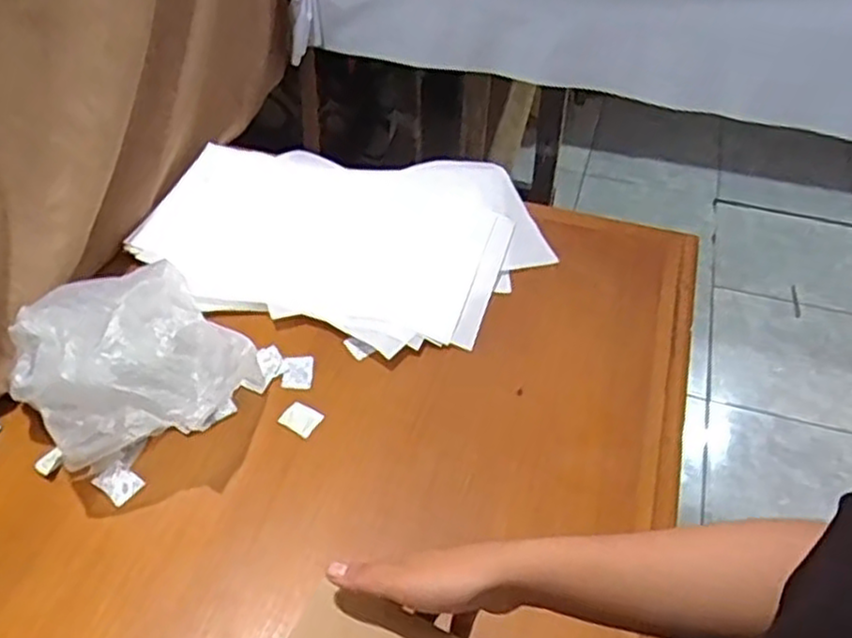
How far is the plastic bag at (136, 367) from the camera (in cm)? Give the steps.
Edge pixels: (40, 417), (248, 337)
Real size: about 20.7 cm
Size in pixels = sqrt((248 - 40)^2 + (417 - 337)^2) = 223 px
Focal length: about 740 px
Depth = focal length * real size / size in pixels = 740 * 20.7 / 223 = 68.7 cm
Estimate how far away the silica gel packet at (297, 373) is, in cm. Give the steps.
Edge pixels: (297, 356), (297, 390)
Real size: about 3.4 cm
Size in pixels = 390 - 356 = 34 px
Depth = focal length * real size / size in pixels = 740 * 3.4 / 34 = 74.0 cm
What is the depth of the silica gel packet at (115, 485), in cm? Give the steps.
Edge pixels: (105, 470), (132, 497)
Real size: about 3.5 cm
Size in pixels = sqrt((132 - 105)^2 + (497 - 470)^2) = 38 px
Depth = focal length * real size / size in pixels = 740 * 3.5 / 38 = 68.2 cm
